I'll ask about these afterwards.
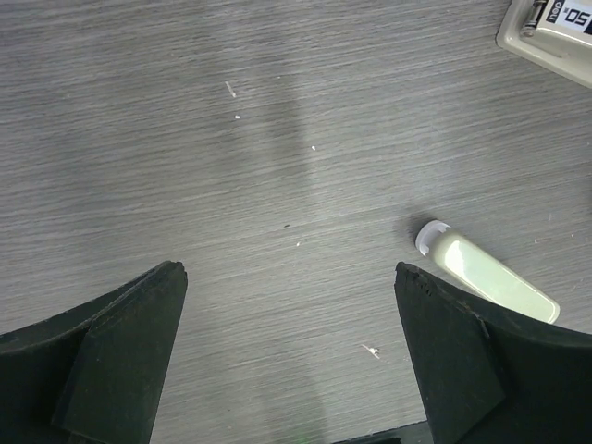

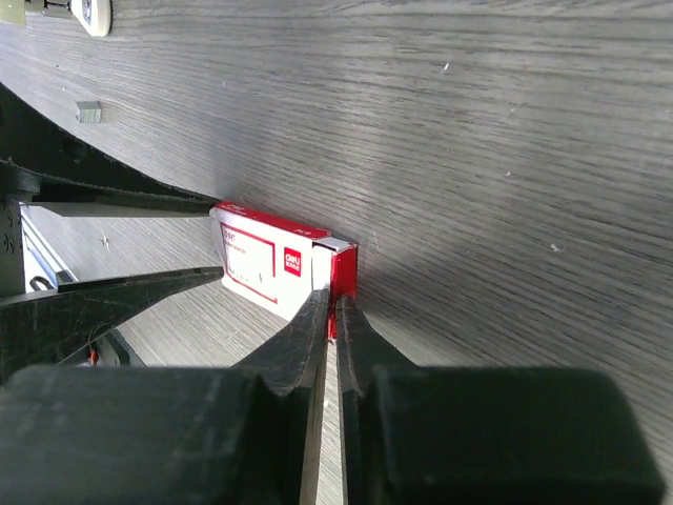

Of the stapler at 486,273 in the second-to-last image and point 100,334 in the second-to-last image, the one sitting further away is the stapler at 486,273 in the second-to-last image.
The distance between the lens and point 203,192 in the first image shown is twenty-five centimetres.
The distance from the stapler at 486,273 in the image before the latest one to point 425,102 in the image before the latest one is thirteen centimetres.
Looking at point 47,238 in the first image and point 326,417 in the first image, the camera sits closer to point 47,238 in the first image.
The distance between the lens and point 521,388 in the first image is seven centimetres.
